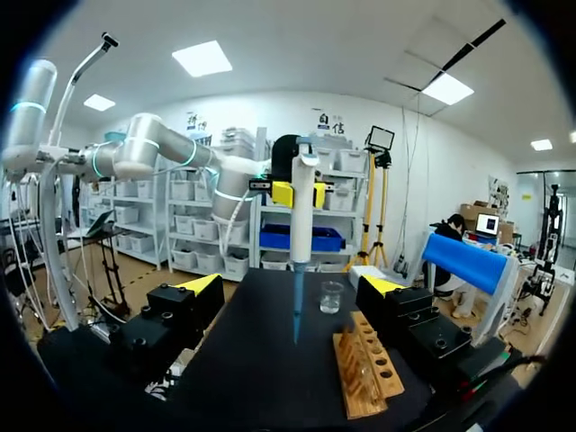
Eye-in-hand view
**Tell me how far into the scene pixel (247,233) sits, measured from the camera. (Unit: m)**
2.08

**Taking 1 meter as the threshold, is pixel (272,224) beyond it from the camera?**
Yep

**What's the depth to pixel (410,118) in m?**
2.32

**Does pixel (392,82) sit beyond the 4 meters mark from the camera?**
Nope

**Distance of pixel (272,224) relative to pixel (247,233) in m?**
0.46

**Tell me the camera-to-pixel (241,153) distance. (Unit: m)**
1.99

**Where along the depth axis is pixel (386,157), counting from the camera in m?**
1.86

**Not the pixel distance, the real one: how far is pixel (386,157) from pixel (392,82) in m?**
1.07

